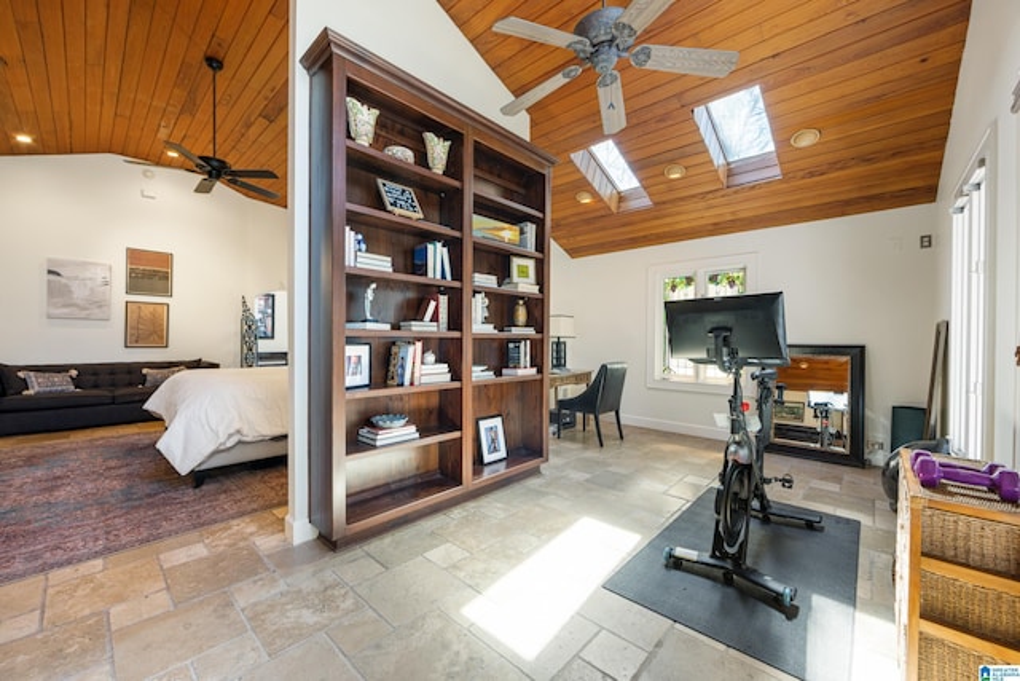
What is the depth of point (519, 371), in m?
3.12
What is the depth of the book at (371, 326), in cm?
225.8
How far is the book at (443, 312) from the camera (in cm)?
263.5
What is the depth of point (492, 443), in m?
3.05
